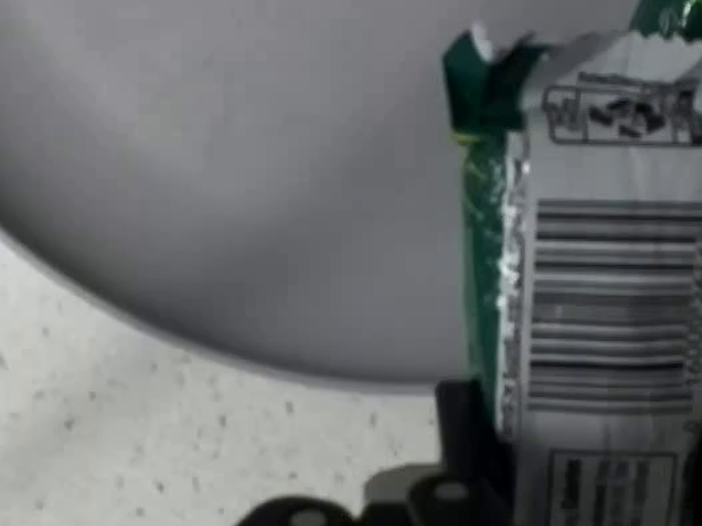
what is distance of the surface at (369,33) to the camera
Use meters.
0.214
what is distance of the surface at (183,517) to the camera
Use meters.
0.241
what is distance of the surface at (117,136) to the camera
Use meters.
0.222
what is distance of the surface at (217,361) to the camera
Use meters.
0.216
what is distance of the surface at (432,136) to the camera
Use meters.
0.216
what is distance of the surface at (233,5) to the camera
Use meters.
0.215
